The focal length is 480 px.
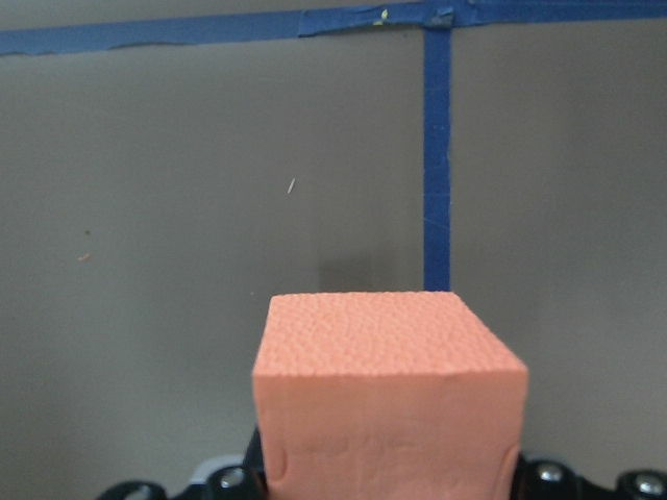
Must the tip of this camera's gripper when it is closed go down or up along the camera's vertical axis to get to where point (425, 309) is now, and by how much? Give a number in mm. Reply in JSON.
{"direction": "up", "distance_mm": 42}

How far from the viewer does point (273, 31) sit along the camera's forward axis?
17.8 cm

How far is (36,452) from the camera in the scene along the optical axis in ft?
0.68

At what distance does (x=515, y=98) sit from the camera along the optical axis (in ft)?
0.57

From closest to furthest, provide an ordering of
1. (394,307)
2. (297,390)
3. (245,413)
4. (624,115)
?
(297,390)
(394,307)
(624,115)
(245,413)

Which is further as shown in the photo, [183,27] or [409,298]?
[183,27]

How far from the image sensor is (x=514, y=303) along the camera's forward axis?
18.5cm

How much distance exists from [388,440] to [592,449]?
129mm

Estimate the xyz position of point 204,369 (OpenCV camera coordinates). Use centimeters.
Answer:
(-5.3, 4.8, 19.7)

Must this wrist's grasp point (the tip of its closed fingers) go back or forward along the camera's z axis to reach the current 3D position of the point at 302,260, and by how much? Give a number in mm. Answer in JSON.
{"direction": "forward", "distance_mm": 28}

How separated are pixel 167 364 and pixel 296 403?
0.11 meters

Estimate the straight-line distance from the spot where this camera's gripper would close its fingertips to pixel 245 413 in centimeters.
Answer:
6.2

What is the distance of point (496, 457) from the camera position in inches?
4.42

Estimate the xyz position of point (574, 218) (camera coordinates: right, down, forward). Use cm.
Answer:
(8.9, -1.2, 17.9)

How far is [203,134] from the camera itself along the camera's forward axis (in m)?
0.18

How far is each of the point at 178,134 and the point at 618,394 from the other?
0.646ft

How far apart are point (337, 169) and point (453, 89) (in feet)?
0.17

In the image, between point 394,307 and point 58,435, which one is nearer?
point 394,307

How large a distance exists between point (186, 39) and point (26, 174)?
8.4 centimetres

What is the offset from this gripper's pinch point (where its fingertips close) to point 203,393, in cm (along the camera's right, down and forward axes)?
(-6.6, 0.0, 3.8)

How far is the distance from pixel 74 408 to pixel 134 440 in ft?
0.09

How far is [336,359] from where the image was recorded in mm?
109

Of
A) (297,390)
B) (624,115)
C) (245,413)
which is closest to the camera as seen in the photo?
(297,390)

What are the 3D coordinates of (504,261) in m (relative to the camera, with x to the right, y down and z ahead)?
(0.064, 0.004, 0.183)

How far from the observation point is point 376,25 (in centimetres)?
17.5

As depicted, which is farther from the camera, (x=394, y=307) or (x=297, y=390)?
(x=394, y=307)

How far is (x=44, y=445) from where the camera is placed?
206mm
